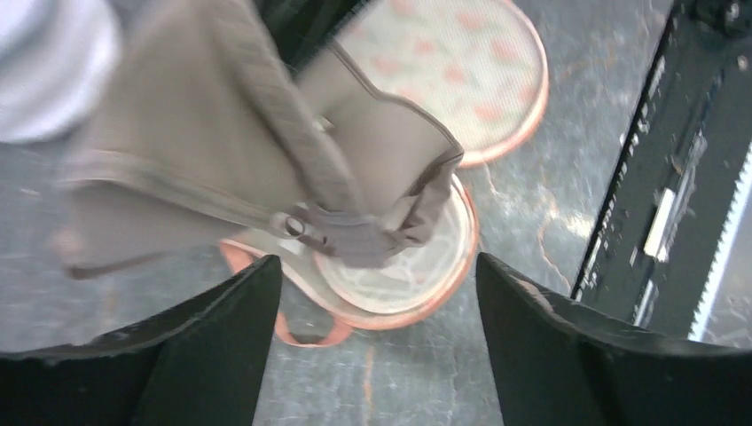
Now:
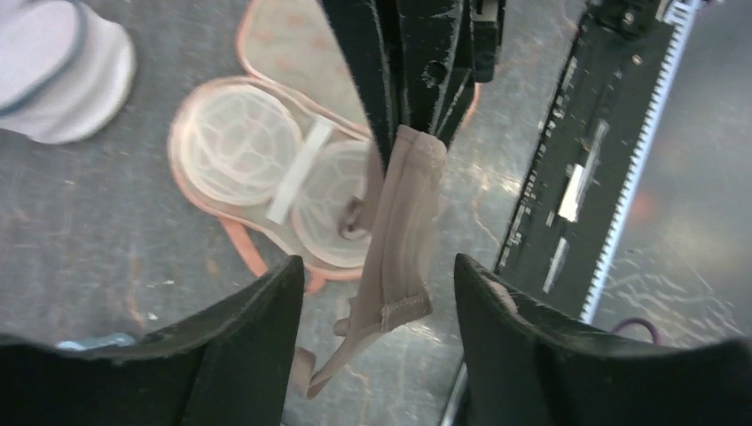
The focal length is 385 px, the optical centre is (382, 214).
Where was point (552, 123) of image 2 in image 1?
[635, 138]
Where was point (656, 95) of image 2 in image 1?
out of view
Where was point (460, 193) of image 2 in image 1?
[522, 220]
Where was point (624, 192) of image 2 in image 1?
[726, 225]
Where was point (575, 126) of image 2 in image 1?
[665, 142]
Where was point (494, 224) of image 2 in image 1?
[564, 262]
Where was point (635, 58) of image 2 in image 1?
[741, 59]
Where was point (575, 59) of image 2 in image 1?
[664, 59]
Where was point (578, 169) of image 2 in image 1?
[668, 195]
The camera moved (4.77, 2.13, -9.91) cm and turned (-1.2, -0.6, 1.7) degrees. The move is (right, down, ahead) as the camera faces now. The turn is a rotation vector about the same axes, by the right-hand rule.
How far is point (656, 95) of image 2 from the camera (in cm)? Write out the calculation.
In image 1: out of view, so can't triangulate
Estimated depth ≈ 49.0 cm
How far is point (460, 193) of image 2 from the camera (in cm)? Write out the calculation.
In image 1: (522, 220)
Lens distortion: small
Corrected for the turn = (522, 220) rotated by (1.2, 0.6, -1.7) degrees = (527, 208)
Parallax in x = 527 - 460 = 67 px
Pixels from centre = 527 - 382 = 145 px
Depth = (focal length · move right - pixels from centre · move ahead) / parallax = (385 · 4.77 - 145 · (-9.91)) / 67 = (1836.45 - (-1436.95)) / 67 = 3273.4 / 67 = 48.9 cm
